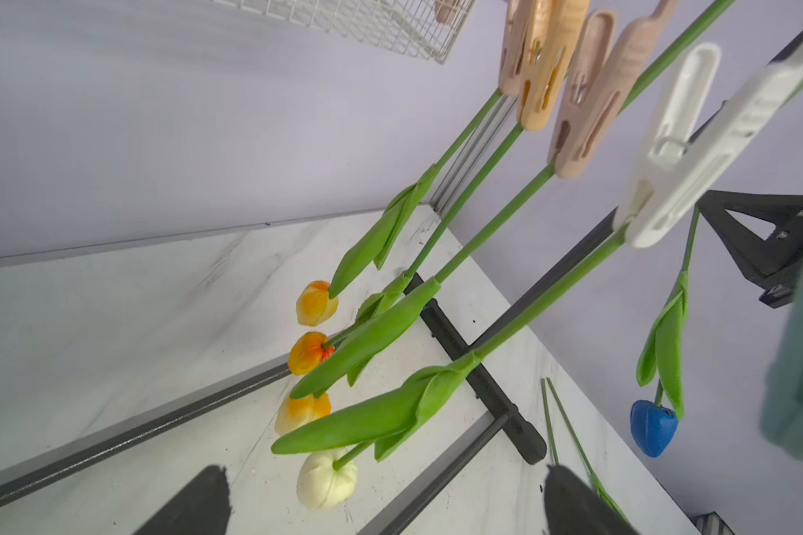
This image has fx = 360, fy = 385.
Specify the displacement of the fingertips to the white clip at x=655, y=179, resolved along the gripper's left-right, up-down and forward-back axes. I need it in centimetres.
=> Estimate: 9.4 centimeters to the right, 6.0 centimeters up and 6.8 centimeters forward.
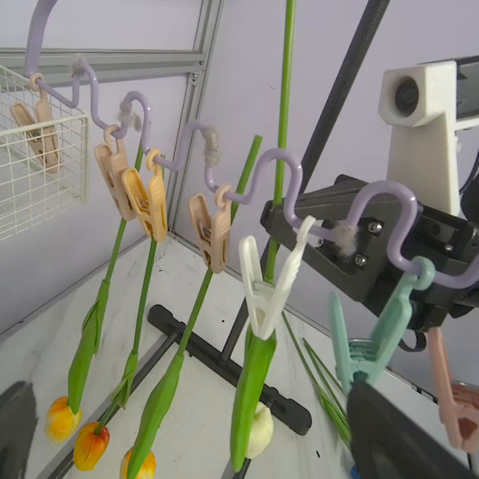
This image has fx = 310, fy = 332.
Specify the displacement of the fingertips to the yellow tulip at x=62, y=420, resolved along the gripper's left-right, up-down and forward-back axes. I need it in centimetres.
=> Estimate: 13.3 centimeters to the left, 22.4 centimeters down and 13.7 centimeters forward.
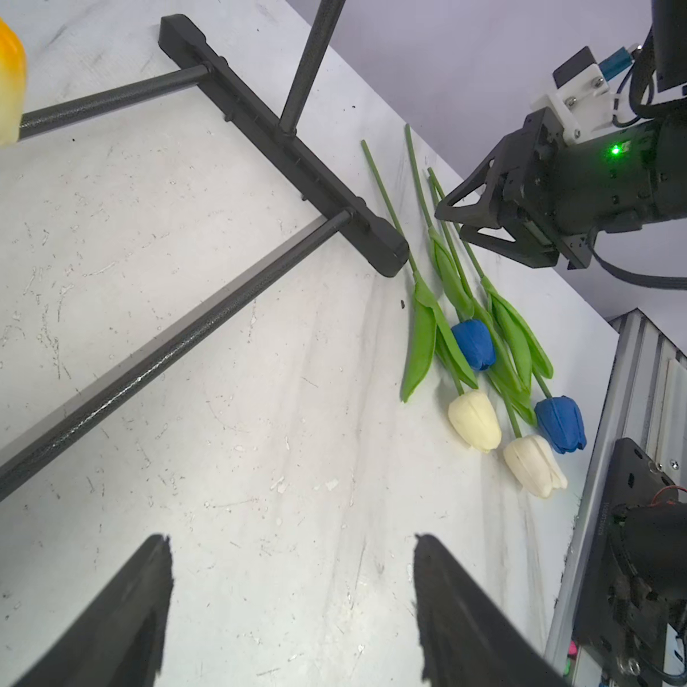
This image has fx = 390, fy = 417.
Specify the displacement of the fingertips to the stem at x=368, y=151, resolved along the gripper's left-right, up-down and forward-back axes. I need it in centimetres.
=> Estimate: 8.1 centimeters to the right, 6.8 centimeters up and 41.1 centimeters forward.
